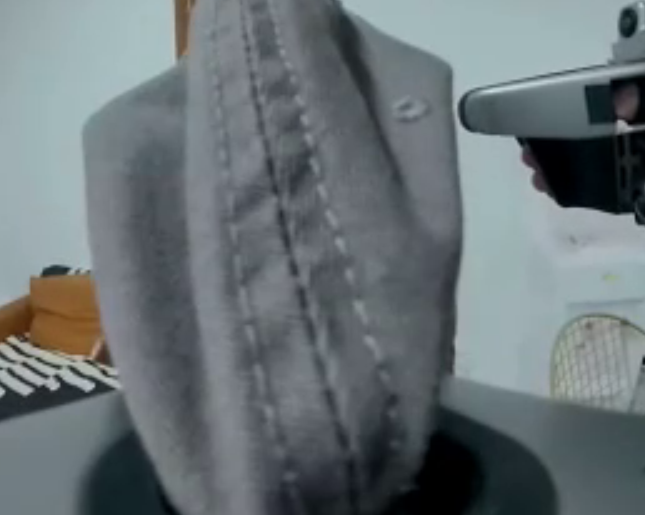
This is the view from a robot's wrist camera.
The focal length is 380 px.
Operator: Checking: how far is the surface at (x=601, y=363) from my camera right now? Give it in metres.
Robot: ~0.961 metres.
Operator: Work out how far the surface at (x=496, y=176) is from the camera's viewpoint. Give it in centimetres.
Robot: ~111.2 centimetres.
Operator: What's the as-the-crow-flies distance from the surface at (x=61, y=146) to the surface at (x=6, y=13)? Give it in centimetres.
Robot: ~83.1 centimetres.
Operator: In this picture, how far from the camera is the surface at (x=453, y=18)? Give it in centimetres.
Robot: ~100.7 centimetres.
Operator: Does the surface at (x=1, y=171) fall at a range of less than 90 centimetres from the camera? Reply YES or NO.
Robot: NO.
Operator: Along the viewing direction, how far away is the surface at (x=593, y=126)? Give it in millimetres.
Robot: ~150 millimetres.
